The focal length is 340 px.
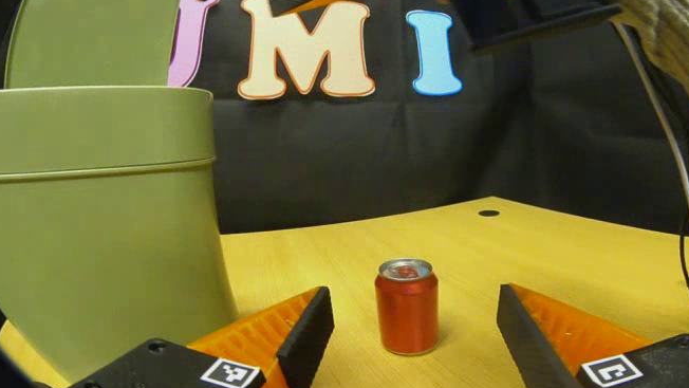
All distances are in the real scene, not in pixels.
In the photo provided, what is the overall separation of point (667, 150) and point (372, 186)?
0.815m

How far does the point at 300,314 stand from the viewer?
0.425ft

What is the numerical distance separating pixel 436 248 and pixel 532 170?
55.0 cm

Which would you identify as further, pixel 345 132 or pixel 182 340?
pixel 345 132

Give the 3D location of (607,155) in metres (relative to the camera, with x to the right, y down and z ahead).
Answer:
(0.678, -0.087, 0.670)

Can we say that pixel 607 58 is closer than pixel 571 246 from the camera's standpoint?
No

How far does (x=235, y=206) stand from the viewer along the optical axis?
74.4 cm

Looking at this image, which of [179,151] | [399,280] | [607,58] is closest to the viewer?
[179,151]

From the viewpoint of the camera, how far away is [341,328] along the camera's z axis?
0.334 m

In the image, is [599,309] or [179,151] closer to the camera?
[179,151]

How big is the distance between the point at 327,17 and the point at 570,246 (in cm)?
77.7

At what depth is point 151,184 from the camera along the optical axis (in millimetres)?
139

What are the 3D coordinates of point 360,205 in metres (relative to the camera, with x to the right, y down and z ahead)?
(0.040, 0.034, 0.845)

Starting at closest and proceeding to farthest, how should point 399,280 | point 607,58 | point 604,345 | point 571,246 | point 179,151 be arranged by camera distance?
point 604,345
point 179,151
point 399,280
point 571,246
point 607,58

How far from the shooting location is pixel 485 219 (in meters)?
0.712

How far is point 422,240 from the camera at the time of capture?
2.025 feet

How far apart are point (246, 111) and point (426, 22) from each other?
0.545 m

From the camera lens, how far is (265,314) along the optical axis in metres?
0.127

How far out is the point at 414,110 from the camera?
2.732ft

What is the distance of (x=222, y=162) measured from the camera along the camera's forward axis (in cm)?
71.4

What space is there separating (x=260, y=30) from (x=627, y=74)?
934 mm

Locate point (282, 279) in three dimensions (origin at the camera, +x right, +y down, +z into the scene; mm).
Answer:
(-94, 143, 474)

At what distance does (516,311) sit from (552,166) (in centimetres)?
83.9
